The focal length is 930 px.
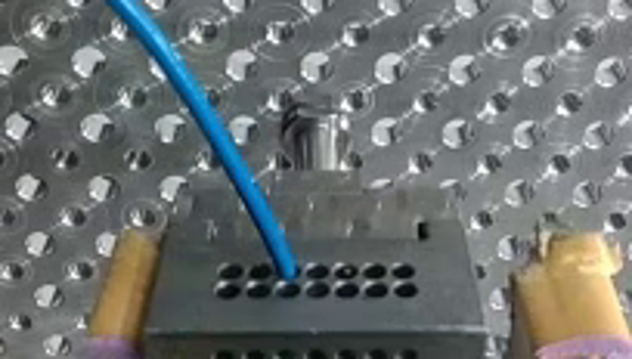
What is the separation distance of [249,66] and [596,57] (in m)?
0.093

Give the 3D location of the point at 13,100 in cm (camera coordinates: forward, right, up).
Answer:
(25.3, -8.1, 2.1)

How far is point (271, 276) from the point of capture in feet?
0.418

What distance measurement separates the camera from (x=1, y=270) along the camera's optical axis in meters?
0.285

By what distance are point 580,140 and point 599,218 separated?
28 millimetres

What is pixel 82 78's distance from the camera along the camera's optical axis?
0.819ft

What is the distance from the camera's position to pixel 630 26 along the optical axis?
0.242 m

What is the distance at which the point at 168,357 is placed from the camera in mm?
125

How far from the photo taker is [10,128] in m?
0.258

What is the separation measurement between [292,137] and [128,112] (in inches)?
1.78

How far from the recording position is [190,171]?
0.266 metres

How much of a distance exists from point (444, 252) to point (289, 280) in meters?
0.021

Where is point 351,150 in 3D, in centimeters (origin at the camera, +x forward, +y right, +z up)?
(26.3, 1.0, 0.8)

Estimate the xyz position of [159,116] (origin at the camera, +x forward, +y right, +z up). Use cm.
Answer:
(25.6, -4.3, 1.7)

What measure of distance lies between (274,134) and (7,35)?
0.074 metres

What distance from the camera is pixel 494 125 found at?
0.258m

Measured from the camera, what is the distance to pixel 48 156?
0.862 feet
